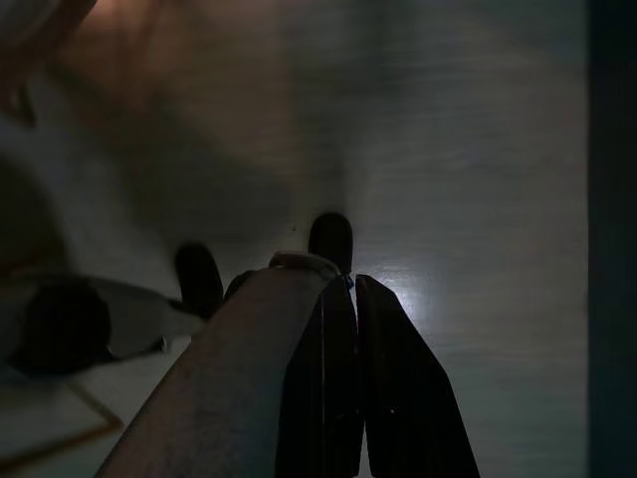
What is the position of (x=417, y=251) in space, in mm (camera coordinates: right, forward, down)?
(151, 620, 26)

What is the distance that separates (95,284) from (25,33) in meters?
0.22

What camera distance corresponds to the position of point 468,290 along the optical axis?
61.8cm

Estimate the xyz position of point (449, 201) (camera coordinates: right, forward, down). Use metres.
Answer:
(0.195, 0.602, -0.049)

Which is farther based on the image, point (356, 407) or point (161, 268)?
point (161, 268)

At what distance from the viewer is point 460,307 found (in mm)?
623

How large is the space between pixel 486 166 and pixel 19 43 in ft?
1.84

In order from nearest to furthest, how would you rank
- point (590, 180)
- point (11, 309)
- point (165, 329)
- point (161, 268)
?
point (11, 309), point (165, 329), point (590, 180), point (161, 268)

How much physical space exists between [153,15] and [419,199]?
0.50 meters

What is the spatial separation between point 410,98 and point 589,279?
37.7 cm

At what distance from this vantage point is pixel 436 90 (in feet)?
1.92

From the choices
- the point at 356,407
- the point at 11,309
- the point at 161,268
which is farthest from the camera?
the point at 161,268

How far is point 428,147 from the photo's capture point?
1.957 ft

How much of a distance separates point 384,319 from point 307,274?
0.14 meters

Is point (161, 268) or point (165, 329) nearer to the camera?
point (165, 329)

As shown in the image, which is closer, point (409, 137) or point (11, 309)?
point (11, 309)

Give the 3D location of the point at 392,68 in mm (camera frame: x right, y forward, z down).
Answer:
(108, 591, -244)

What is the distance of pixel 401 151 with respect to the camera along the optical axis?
23.71 inches

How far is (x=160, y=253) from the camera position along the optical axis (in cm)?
68.9

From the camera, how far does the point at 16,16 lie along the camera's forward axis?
322 millimetres

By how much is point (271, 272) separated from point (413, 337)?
0.15 metres

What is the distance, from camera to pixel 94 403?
0.74 metres

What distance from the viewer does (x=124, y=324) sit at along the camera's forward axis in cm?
40.9
